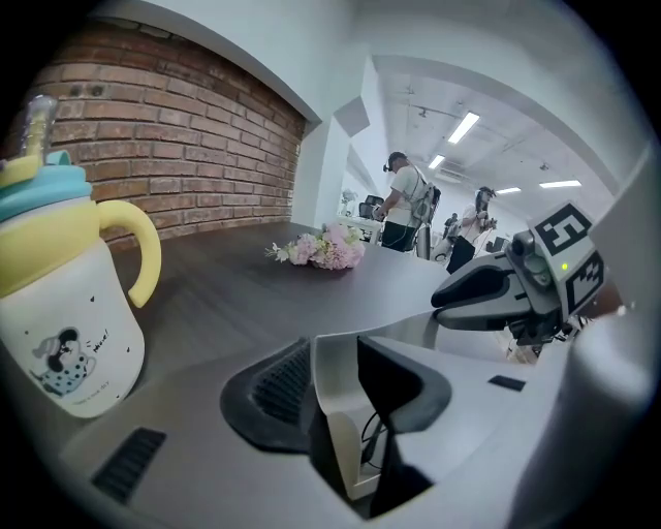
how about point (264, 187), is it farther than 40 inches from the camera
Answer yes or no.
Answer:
no
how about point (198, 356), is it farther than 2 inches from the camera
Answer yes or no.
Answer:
yes
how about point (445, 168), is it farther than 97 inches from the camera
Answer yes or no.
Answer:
yes
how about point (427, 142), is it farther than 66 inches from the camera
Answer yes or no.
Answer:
yes
